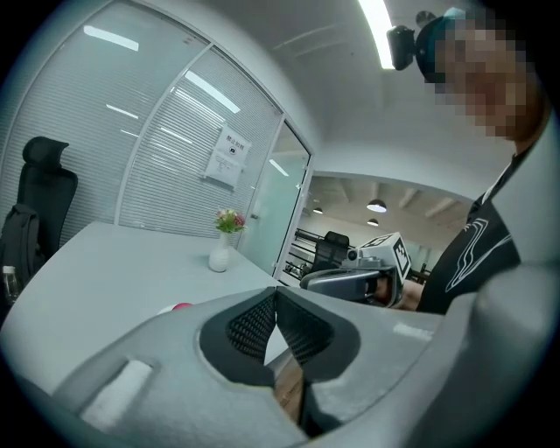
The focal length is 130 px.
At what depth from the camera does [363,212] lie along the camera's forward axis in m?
4.87

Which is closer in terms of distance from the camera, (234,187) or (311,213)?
(234,187)

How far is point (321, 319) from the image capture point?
62mm

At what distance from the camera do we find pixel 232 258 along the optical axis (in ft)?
2.70

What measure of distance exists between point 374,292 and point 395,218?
601.1 centimetres

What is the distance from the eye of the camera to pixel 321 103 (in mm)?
1987

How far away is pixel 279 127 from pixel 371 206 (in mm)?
3018

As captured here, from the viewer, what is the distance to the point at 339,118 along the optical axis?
2150 millimetres

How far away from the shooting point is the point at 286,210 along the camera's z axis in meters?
2.11

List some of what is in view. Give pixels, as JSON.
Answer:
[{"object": "apple", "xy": [181, 305]}]

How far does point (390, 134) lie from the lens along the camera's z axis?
1.56 meters

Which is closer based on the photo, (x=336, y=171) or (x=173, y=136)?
(x=173, y=136)

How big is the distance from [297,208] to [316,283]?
2.08 m

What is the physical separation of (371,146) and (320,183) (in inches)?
123.55

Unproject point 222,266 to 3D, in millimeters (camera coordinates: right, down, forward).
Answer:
(-280, 215, 600)

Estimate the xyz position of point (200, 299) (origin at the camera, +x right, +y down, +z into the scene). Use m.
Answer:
(-0.269, 0.263, 0.373)

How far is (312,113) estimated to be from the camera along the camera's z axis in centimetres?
186.2

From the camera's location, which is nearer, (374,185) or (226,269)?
(226,269)
